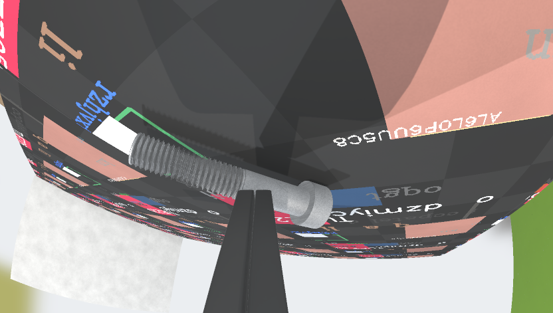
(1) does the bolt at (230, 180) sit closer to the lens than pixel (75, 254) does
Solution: yes
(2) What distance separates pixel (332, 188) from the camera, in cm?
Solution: 13.1 cm
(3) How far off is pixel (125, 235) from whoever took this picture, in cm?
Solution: 104.8 cm
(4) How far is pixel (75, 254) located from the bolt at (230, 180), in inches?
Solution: 51.0 in
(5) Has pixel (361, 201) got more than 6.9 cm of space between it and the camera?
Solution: yes
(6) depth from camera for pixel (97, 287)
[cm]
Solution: 81.5 cm
